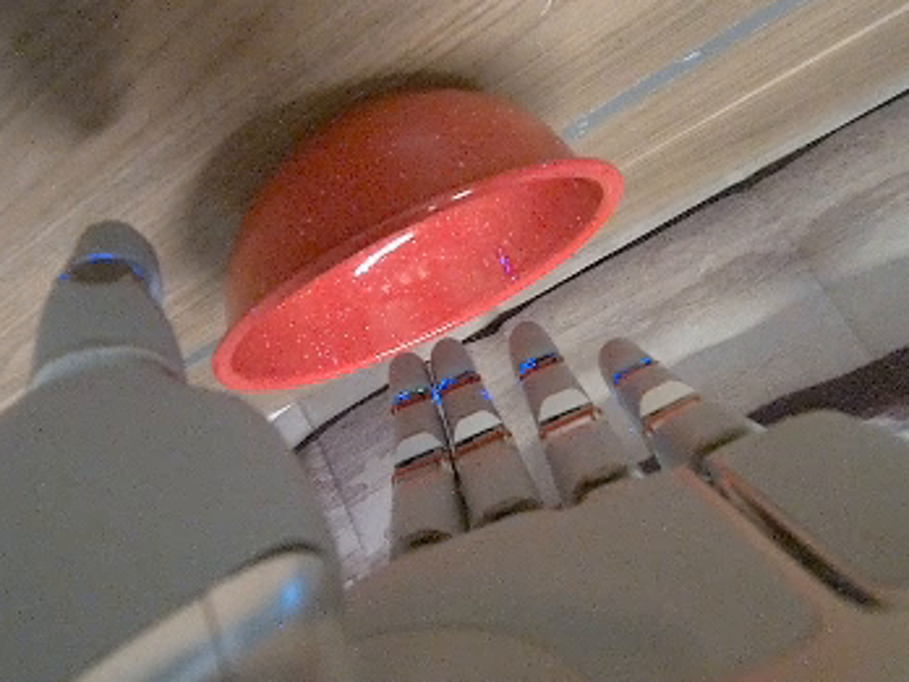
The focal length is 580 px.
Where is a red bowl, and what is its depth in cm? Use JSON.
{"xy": [429, 199], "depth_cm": 14.6}
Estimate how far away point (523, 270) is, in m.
0.269
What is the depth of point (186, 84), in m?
0.151
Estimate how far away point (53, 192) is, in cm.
16.7
